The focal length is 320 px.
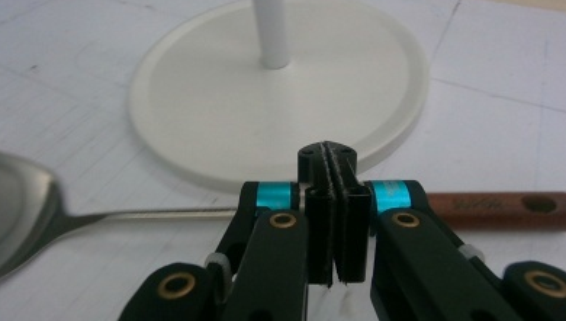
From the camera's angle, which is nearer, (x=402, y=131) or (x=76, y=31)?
(x=402, y=131)

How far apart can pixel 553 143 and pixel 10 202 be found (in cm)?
31.2

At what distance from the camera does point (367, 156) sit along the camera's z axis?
6.64 inches

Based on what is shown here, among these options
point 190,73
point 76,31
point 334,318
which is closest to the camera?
point 334,318

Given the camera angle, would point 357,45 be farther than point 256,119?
Yes

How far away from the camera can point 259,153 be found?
0.176 m

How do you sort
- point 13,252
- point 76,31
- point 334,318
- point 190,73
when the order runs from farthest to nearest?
1. point 76,31
2. point 190,73
3. point 13,252
4. point 334,318

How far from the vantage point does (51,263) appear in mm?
158

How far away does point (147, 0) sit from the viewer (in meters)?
0.333

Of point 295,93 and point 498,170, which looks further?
point 295,93

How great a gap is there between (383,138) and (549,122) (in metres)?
0.105

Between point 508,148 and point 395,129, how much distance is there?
0.066m

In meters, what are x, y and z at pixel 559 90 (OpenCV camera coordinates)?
(0.181, -0.046, 0.200)

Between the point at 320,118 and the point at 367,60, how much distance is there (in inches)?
2.59

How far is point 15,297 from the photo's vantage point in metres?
0.150

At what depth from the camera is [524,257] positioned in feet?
0.454

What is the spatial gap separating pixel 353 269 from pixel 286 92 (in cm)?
15.1

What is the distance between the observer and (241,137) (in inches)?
7.25

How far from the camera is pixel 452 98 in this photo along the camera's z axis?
20.4 centimetres

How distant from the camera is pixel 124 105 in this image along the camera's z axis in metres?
0.228

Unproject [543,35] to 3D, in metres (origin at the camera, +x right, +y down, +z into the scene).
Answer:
(0.202, -0.097, 0.237)

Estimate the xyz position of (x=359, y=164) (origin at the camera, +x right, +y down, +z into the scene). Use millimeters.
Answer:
(41, 2, 168)

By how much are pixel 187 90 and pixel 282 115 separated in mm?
70
